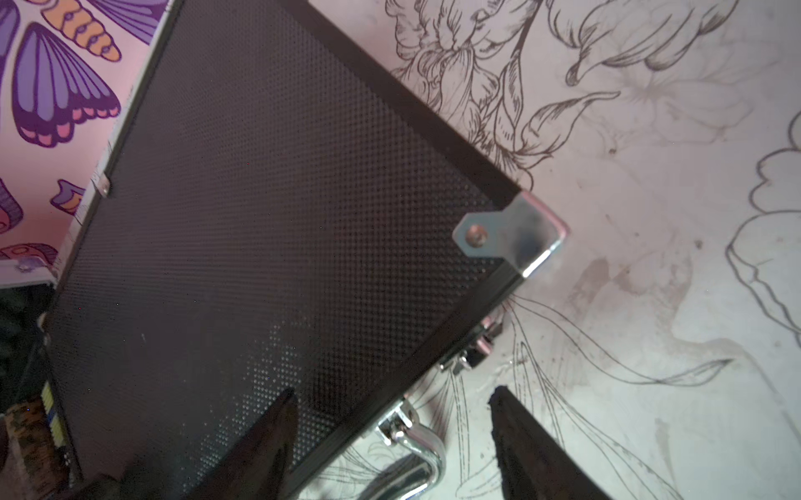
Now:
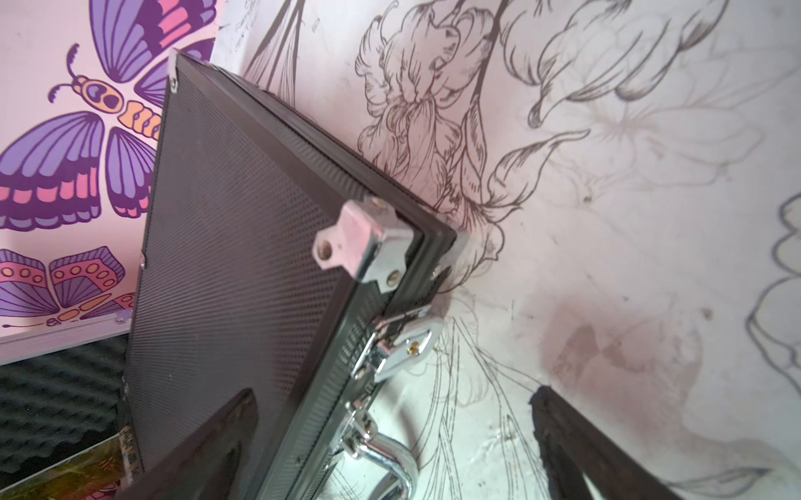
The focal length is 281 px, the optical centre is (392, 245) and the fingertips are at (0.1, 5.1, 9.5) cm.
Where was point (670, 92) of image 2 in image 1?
[688, 67]
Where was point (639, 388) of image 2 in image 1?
[640, 307]
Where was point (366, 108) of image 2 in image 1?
[395, 50]
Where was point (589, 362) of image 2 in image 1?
[601, 289]
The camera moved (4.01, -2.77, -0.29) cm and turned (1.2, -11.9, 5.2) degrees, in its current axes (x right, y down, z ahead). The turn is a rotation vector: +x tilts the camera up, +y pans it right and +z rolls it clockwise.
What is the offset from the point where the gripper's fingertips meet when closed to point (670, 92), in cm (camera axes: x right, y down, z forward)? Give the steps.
In image 1: (688, 67)
Lens distortion: small
With the camera's turn undone = (688, 67) rotated by (-1.2, 11.9, -5.2) degrees = (815, -13)
Shift in x = 815 − 670 = 145 px
Pixels from centre = 815 − 392 = 423 px
Depth = (focal length × move right − pixels from centre × move ahead) ÷ shift = (281 × 4.01 − 423 × (-0.29)) ÷ 145 = (1126.81 − (-122.67)) ÷ 145 = 1249.48 ÷ 145 = 8.6 cm
Right of the camera ≈ 8.5 cm
Down from the camera ≈ -4.4 cm
Offset = (right, down, depth) − fingertips = (8.5, -4.4, 8.6) − (0.1, 5.1, 9.5) = (8.4, -9.5, -0.9) cm
Between the fingers? no
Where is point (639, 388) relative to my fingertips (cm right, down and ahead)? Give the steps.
In image 1: (640, 307)
Lens distortion: small
With the camera's turn undone = (640, 307) rotated by (-1.2, 11.9, -5.2) degrees = (778, 298)
Shift in x = 778 − 639 = 139 px
Pixels from centre = 778 − 392 = 386 px
Depth = (focal length × move right − pixels from centre × move ahead) ÷ shift = (281 × 4.01 − 386 × (-0.29)) ÷ 139 = (1126.81 − (-111.94)) ÷ 139 = 1238.75 ÷ 139 = 8.9 cm
Right of the camera ≈ 7.9 cm
Down from the camera ≈ 4.3 cm
Offset = (right, down, depth) − fingertips = (7.9, 4.3, 8.9) − (0.1, 5.1, 9.5) = (7.8, -0.8, -0.6) cm
Between the fingers? no
